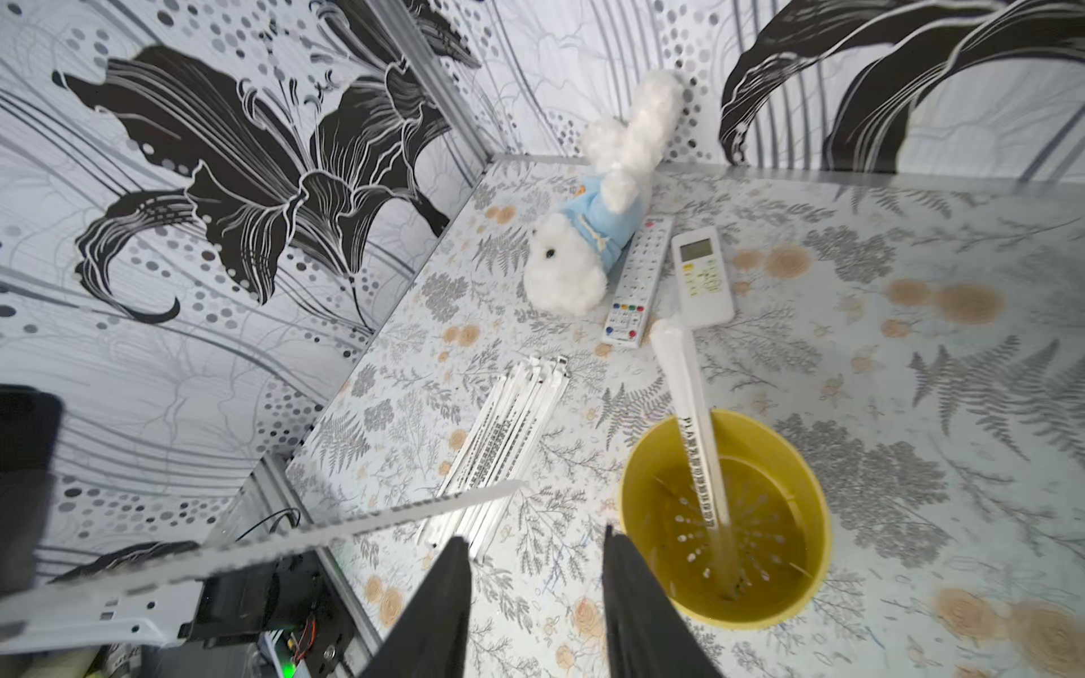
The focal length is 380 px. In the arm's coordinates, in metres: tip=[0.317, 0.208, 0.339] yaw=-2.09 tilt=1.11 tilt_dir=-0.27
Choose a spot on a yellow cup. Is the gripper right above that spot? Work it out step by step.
Yellow cup: pixel (777, 504)
Spot straight below the gripper: (698, 596)
Error right in the picture ≈ 0.078 m
Error up in the picture ≈ 0.059 m
Picture right, in the arm's axes = (cos(yaw), sin(yaw)) = (cos(-2.09), sin(-2.09)) = (-0.496, -0.868)
Picture up, in the arm's axes = (-sin(yaw), cos(yaw)) = (0.868, -0.496)
Move = error right × picture right + error up × picture up = 0.078 × (-0.496, -0.868) + 0.059 × (0.868, -0.496) = (0.013, -0.097) m
New position = tip + move = (0.317, 0.208) + (0.013, -0.097) = (0.330, 0.111) m
Length of the move = √(0.013² + (-0.097)²) = 0.098 m
Lined up (within 0.02 m)? 0.098 ≥ 0.02, so no
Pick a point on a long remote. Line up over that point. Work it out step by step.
Long remote: pixel (627, 318)
Spot straight below the gripper: (698, 596)
Error right in the picture ≈ -0.023 m
Error up in the picture ≈ 0.272 m
Picture right, in the arm's axes = (cos(yaw), sin(yaw)) = (cos(-2.09), sin(-2.09)) = (-0.496, -0.868)
Picture up, in the arm's axes = (-sin(yaw), cos(yaw)) = (0.868, -0.496)
Move = error right × picture right + error up × picture up = -0.023 × (-0.496, -0.868) + 0.272 × (0.868, -0.496) = (0.248, -0.115) m
New position = tip + move = (0.317, 0.208) + (0.248, -0.115) = (0.565, 0.093) m
Length of the move = √(0.248² + (-0.115)²) = 0.273 m
Lined up before the move (within 0.02 m)? 0.273 ≥ 0.02, so no
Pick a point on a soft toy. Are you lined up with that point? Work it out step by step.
Soft toy: pixel (582, 236)
Spot straight below the gripper: (698, 596)
Error right in the picture ≈ -0.050 m
Error up in the picture ≈ 0.349 m
Picture right, in the arm's axes = (cos(yaw), sin(yaw)) = (cos(-2.09), sin(-2.09)) = (-0.496, -0.868)
Picture up, in the arm's axes = (-sin(yaw), cos(yaw)) = (0.868, -0.496)
Move = error right × picture right + error up × picture up = -0.050 × (-0.496, -0.868) + 0.349 × (0.868, -0.496) = (0.328, -0.130) m
New position = tip + move = (0.317, 0.208) + (0.328, -0.130) = (0.645, 0.078) m
Length of the move = √(0.328² + (-0.130)²) = 0.353 m
Lined up (within 0.02 m)? 0.353 ≥ 0.02, so no
